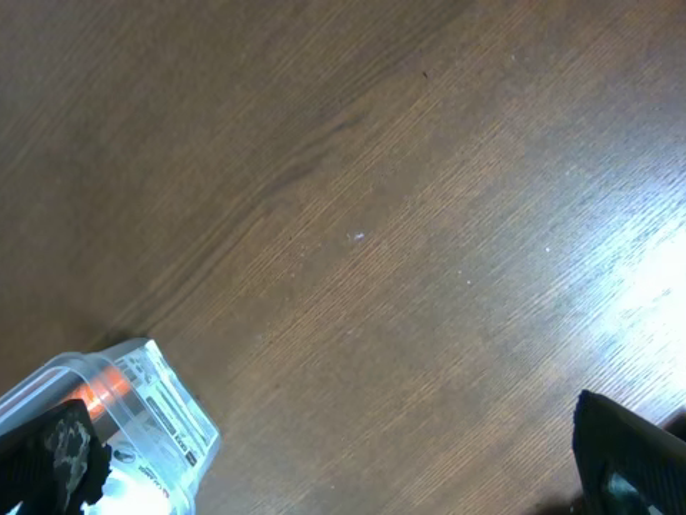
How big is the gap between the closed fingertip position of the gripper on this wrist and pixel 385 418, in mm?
282

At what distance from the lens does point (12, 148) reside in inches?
14.25

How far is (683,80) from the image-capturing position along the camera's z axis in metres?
0.33

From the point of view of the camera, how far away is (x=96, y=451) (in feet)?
0.29

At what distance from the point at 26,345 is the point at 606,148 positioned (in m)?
0.48

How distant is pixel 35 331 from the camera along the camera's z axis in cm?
37.4

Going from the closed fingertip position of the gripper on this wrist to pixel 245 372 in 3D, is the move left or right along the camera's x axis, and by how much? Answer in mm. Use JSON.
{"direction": "left", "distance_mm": 72}

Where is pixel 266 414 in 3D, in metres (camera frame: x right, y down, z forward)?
(-0.061, 0.125, 0.366)

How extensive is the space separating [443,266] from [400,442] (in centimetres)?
14.0

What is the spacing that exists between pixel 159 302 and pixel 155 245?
0.151 ft

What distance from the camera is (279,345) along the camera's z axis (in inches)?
14.19

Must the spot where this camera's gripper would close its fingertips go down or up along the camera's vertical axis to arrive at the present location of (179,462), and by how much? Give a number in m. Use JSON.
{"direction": "down", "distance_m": 0.094}

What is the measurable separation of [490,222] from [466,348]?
95 mm

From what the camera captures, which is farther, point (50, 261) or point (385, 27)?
point (50, 261)

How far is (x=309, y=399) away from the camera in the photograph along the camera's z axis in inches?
14.28

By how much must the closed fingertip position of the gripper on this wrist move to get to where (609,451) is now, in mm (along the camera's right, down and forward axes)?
(49, -3, -17)

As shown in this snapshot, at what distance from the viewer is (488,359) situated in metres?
0.35

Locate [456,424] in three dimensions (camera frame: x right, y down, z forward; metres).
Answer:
(0.086, 0.126, 0.357)

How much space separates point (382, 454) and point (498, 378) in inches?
4.17

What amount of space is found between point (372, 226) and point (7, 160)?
0.30 meters

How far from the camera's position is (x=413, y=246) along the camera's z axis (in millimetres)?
347

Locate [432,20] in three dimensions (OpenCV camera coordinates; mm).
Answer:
(63, -169, 333)

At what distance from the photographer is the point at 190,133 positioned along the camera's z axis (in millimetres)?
351

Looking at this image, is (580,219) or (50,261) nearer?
(580,219)
